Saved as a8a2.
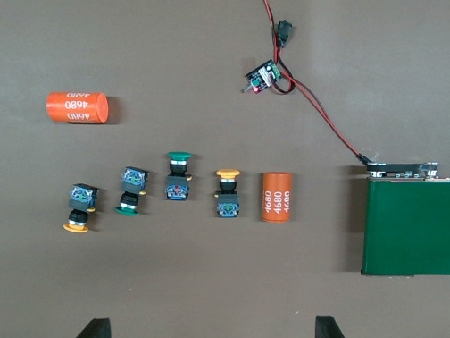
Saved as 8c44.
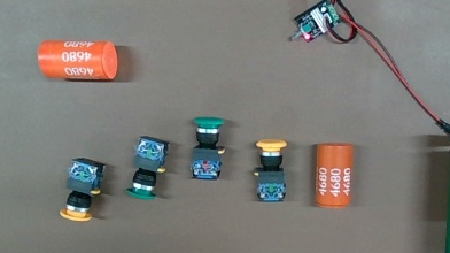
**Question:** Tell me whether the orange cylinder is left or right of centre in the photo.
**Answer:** Left

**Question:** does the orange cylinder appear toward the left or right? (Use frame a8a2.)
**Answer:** Left

